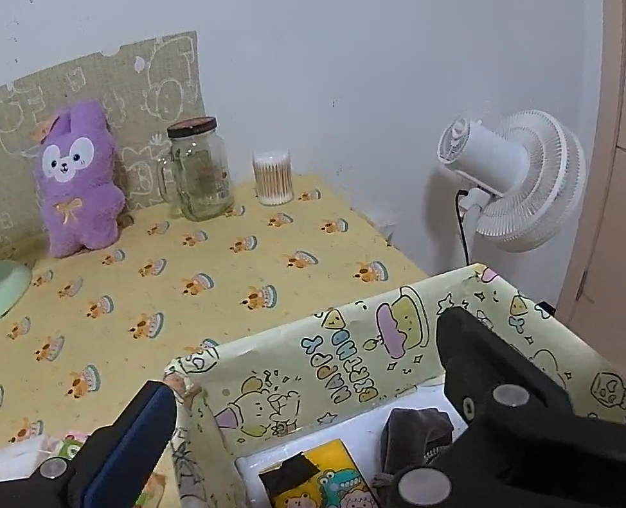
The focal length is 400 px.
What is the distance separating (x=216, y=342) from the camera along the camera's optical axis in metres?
0.335

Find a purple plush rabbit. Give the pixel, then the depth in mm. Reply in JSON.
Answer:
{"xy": [78, 177], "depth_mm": 483}

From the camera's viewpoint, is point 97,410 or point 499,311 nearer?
point 499,311

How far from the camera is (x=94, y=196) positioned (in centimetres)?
49.9

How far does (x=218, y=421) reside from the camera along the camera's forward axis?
19.8cm

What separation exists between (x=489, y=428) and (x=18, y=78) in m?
0.713

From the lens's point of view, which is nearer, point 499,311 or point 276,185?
point 499,311

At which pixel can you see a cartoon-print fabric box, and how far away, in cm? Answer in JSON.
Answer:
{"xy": [359, 358], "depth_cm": 21.7}

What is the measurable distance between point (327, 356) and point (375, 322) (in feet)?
0.106

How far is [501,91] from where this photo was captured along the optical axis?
785 millimetres

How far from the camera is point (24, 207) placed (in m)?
0.548

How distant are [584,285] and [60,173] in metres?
1.404

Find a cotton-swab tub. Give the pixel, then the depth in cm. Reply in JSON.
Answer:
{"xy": [272, 177], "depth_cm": 57.1}

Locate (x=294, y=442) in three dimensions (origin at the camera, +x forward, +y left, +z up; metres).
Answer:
(0.223, 0.013, -0.115)

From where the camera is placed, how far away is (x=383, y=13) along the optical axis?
2.046 ft

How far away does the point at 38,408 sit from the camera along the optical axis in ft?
0.883

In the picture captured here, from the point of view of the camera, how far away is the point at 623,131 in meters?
0.802

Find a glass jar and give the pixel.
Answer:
(196, 171)

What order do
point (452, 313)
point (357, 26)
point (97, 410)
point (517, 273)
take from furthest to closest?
1. point (517, 273)
2. point (357, 26)
3. point (97, 410)
4. point (452, 313)

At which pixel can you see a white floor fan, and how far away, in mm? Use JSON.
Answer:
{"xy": [515, 177], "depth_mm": 644}

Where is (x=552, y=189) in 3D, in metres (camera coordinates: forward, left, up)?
(0.576, -0.402, 0.115)
